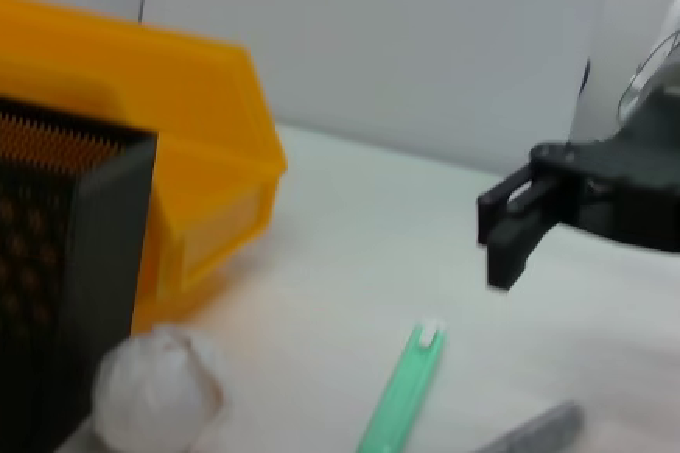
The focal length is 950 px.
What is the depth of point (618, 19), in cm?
230.8
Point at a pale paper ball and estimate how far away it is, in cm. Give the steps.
Pixel: (162, 391)
Opposite edges: (94, 416), (223, 375)
Size in pixels = sqrt((223 - 94)^2 + (416 - 375)^2) = 135 px
True size: about 4.5 cm
Distance from the camera = focal length * true size / size in pixels = 950 * 4.5 / 135 = 31.7 cm
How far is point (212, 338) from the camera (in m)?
0.44
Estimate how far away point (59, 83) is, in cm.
39.5
